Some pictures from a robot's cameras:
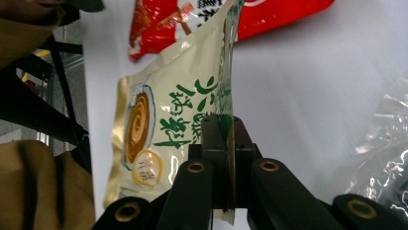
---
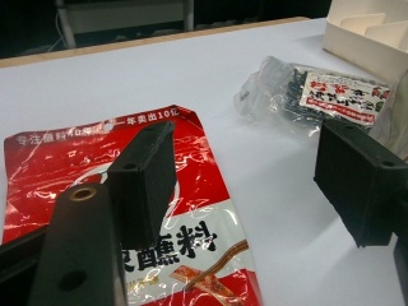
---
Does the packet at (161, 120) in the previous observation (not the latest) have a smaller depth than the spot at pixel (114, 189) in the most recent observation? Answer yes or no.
No

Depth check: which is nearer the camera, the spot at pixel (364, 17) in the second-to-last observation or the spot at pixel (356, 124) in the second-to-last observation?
spot at pixel (356, 124) in the second-to-last observation

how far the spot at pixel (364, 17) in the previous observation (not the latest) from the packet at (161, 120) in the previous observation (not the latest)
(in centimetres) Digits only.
18.4

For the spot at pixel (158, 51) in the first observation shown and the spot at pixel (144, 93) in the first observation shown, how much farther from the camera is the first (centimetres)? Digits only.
3.3

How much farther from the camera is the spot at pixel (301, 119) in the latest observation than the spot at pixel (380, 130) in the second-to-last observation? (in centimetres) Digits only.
15.4

